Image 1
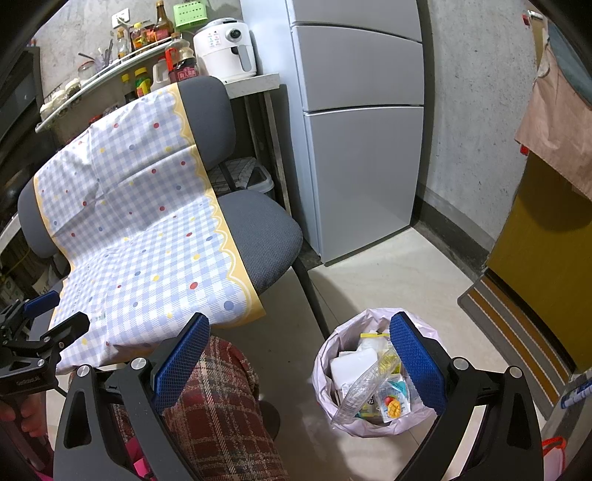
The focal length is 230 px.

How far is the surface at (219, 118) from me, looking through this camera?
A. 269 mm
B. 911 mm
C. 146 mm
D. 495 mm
D
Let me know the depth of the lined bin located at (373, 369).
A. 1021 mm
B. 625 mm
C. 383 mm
C
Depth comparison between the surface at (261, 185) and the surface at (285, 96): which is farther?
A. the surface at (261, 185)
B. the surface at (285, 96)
A
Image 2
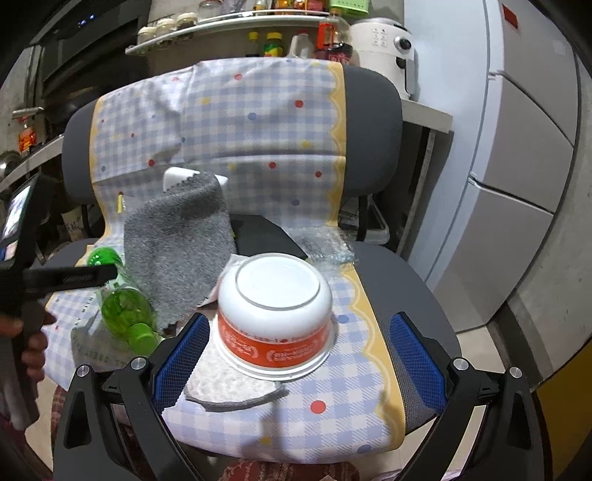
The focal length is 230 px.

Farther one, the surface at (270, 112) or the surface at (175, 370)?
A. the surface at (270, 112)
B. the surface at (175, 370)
A
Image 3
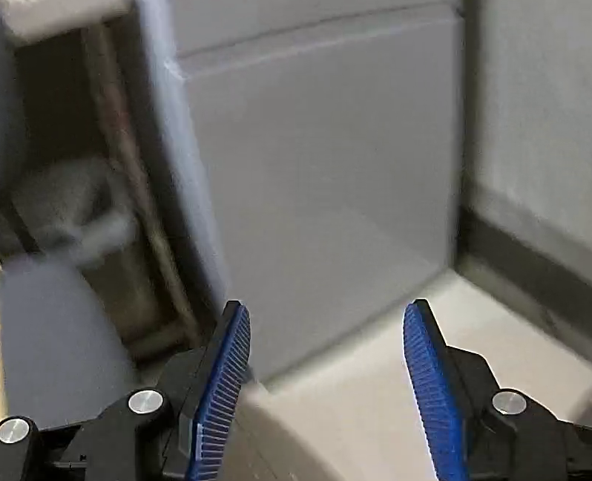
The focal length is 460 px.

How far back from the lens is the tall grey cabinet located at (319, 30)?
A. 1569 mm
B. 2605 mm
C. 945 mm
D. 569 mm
D
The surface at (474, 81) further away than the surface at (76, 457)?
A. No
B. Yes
B
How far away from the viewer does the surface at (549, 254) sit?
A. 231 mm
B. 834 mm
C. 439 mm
B
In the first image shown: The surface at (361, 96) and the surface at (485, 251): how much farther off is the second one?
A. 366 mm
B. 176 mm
B
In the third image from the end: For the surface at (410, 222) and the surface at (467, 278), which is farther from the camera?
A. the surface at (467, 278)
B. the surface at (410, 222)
B
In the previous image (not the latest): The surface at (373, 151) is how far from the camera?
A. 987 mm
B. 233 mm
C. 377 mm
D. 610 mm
C
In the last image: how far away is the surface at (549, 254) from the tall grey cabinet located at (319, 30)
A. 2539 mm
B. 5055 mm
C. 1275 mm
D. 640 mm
D
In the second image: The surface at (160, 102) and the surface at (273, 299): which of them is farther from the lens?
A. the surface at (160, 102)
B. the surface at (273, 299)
A
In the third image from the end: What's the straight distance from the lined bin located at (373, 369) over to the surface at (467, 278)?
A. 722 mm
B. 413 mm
A
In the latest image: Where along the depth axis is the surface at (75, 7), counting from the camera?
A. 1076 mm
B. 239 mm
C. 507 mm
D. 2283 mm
C
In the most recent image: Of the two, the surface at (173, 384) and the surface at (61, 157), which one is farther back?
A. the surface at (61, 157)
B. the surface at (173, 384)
A
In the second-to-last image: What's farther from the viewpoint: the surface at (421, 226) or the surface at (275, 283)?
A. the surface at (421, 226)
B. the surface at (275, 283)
A
